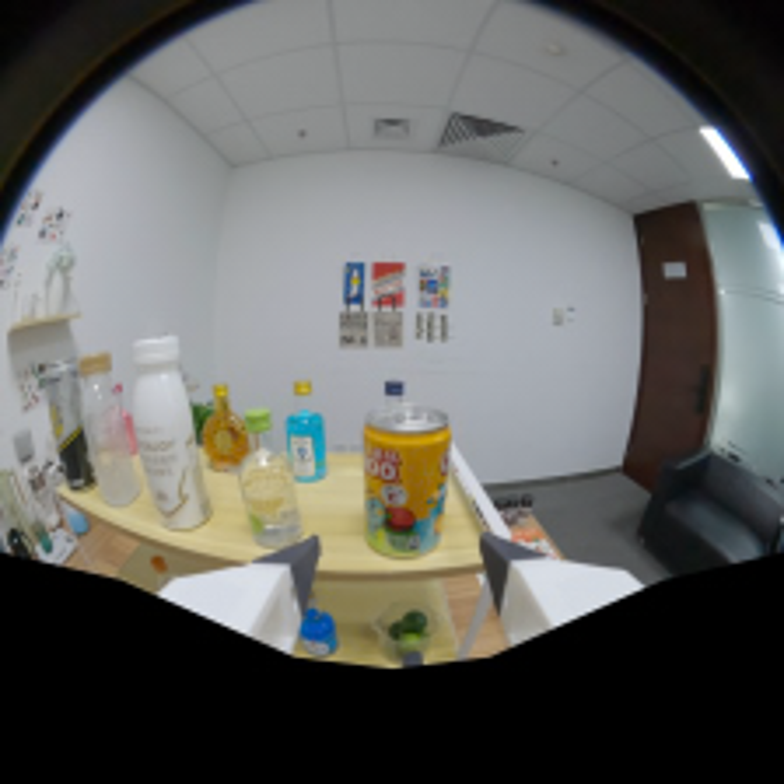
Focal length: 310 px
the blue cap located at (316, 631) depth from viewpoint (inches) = 8
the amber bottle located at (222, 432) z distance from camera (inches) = 11
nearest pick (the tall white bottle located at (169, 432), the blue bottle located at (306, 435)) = tall white bottle
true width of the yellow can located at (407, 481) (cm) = 5
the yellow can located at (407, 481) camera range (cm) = 17
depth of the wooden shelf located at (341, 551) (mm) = 191
